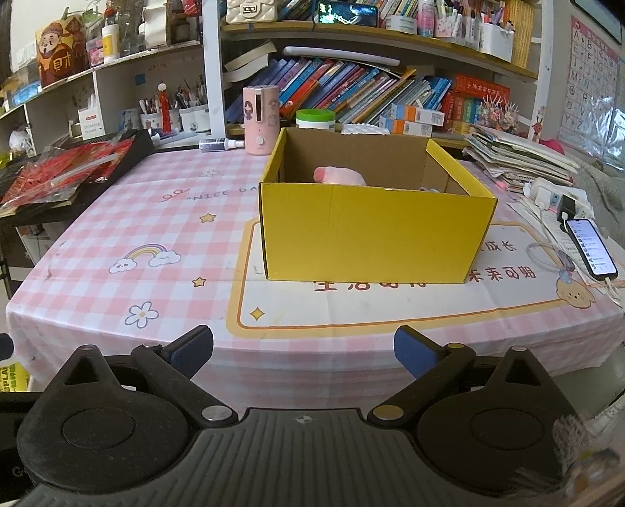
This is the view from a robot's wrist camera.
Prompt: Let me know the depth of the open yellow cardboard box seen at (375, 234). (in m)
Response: Roughly 0.29 m.

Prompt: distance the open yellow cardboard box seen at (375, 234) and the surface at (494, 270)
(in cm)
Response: Looks like 21 cm.

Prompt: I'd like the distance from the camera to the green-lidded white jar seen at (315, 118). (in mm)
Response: Roughly 606 mm from the viewpoint.

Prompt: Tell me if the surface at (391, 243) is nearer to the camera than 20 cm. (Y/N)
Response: N

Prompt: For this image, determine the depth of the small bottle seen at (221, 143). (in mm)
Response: The small bottle seen at (221, 143) sits about 687 mm away.

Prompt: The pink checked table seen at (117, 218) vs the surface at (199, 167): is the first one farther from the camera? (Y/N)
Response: N

